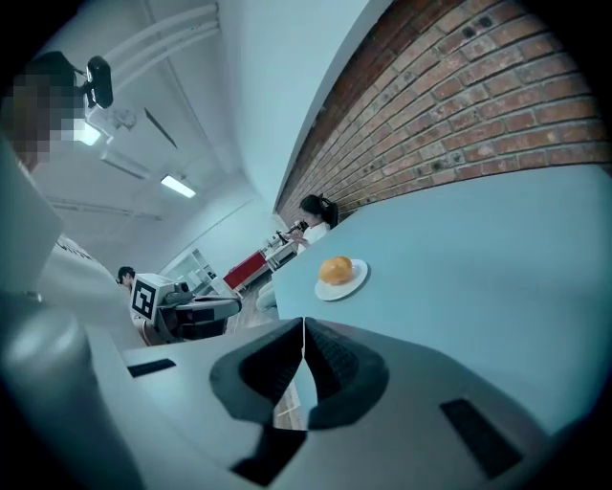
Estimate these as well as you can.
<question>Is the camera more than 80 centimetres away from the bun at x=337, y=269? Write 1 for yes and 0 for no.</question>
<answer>0</answer>
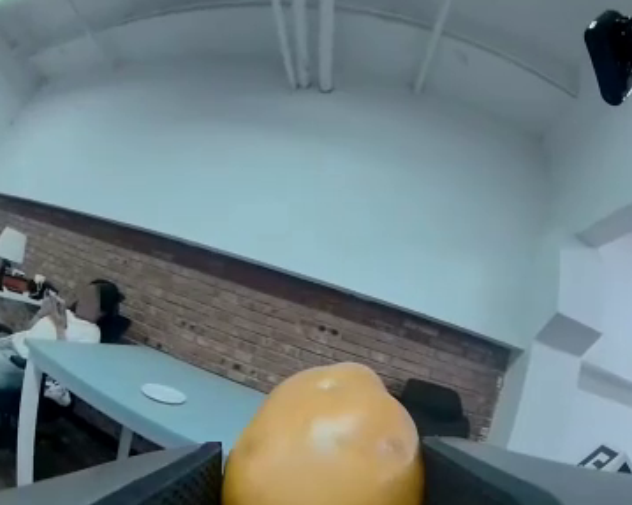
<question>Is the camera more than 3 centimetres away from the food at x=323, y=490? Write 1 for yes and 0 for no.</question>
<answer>1</answer>
